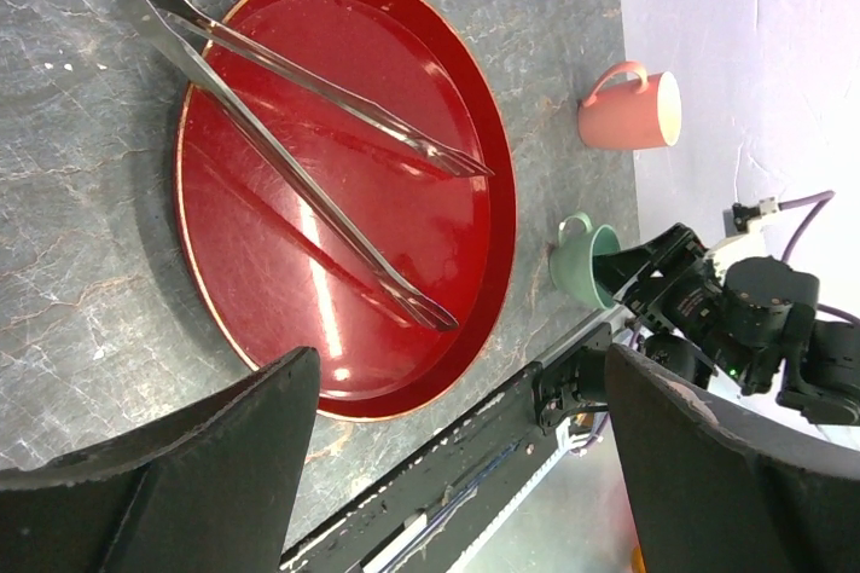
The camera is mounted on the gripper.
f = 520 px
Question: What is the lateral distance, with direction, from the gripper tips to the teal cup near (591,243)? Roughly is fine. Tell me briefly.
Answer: My estimate is 0.13 m to the right.

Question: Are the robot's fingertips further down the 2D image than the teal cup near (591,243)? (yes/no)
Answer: Yes.

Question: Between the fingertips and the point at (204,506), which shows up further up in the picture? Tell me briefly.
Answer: In the picture, the fingertips appear further up.

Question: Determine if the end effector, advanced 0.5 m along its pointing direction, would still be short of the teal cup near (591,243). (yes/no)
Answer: no

